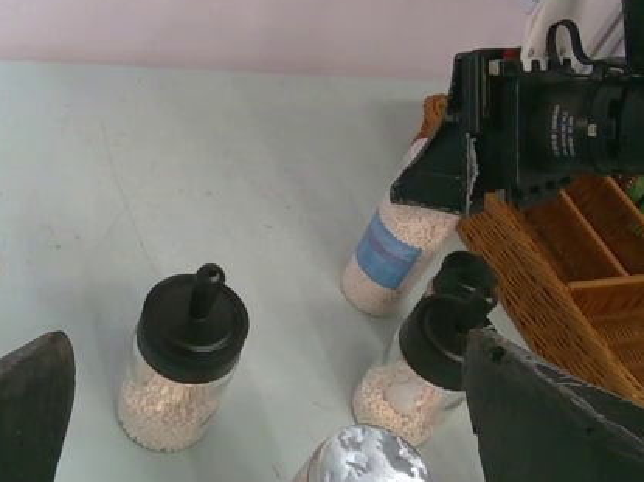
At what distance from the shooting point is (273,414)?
47.0 centimetres

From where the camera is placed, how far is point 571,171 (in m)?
0.411

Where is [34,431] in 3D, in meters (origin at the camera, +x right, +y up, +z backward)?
(-0.053, -0.035, -0.118)

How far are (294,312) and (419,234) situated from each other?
0.120m

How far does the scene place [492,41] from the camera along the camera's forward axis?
0.904 metres

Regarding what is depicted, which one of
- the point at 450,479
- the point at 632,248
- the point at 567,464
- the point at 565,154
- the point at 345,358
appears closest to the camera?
the point at 567,464

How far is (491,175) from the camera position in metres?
0.436

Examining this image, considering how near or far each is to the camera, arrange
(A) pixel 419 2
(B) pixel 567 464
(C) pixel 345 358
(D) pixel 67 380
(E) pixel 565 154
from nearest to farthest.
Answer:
(B) pixel 567 464 → (D) pixel 67 380 → (E) pixel 565 154 → (C) pixel 345 358 → (A) pixel 419 2

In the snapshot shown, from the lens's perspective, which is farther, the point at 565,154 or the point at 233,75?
the point at 233,75

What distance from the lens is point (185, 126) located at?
0.662m

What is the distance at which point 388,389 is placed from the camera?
0.458m

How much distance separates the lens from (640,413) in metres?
0.098

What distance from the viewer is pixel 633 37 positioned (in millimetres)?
351

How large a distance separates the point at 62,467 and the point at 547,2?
406 millimetres

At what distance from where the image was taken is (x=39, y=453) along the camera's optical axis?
0.394ft

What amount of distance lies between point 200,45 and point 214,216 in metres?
0.240

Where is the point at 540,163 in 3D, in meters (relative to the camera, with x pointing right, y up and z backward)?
(0.132, 0.047, -0.418)

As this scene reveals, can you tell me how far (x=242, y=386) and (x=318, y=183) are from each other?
257 mm

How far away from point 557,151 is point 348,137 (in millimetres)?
361

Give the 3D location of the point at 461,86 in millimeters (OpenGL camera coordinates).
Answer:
(85, 95, -421)

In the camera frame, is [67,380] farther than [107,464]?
No

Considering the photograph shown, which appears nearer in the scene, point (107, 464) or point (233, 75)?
point (107, 464)

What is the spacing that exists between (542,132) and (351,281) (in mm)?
210
